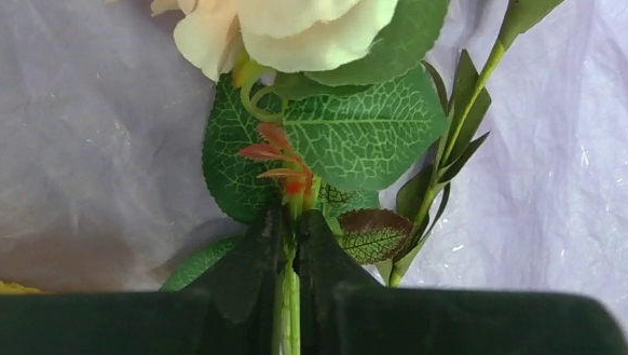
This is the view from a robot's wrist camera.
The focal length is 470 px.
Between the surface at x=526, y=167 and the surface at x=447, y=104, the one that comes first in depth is the surface at x=447, y=104.
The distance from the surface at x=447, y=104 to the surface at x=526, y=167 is 2 inches.
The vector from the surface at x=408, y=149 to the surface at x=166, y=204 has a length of 3 inches.
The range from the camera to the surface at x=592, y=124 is 7 inches.
